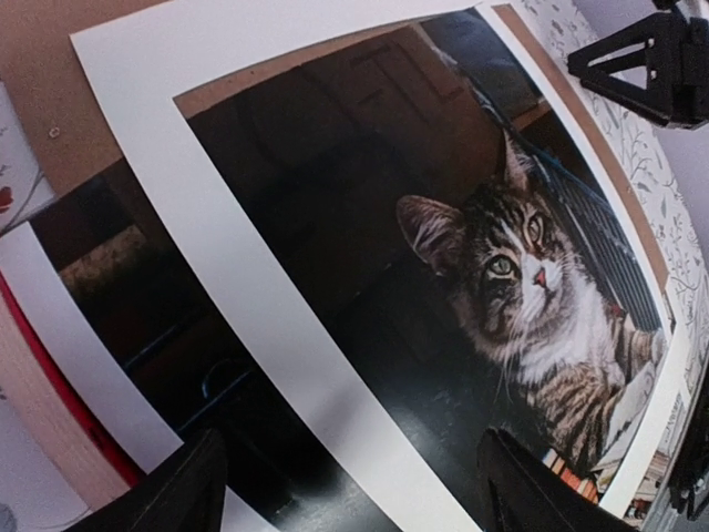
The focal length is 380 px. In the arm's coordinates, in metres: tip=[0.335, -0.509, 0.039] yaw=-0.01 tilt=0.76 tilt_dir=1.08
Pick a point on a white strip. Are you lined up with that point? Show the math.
White strip: pixel (84, 360)
Spot straight below the gripper: (319, 430)
Error right in the image: about -0.078 m
Error up in the image: about 0.020 m
Image right, in the arm's axes = (cos(yaw), sin(yaw)) = (cos(-0.01), sin(-0.01)) = (1.000, -0.010)
Image up, in the arm's axes = (-sin(yaw), cos(yaw)) = (0.010, 1.000)
Move = error right * image right + error up * image up = -0.078 * (1.000, -0.010) + 0.020 * (0.010, 1.000) = (-0.078, 0.021) m
New position = tip + move = (0.335, -0.509) + (-0.078, 0.021) = (0.257, -0.488) m
Length of the move = sqrt((-0.078)^2 + 0.021^2) = 0.081 m
Lined up (within 0.02 m)? 0.081 >= 0.02, so no
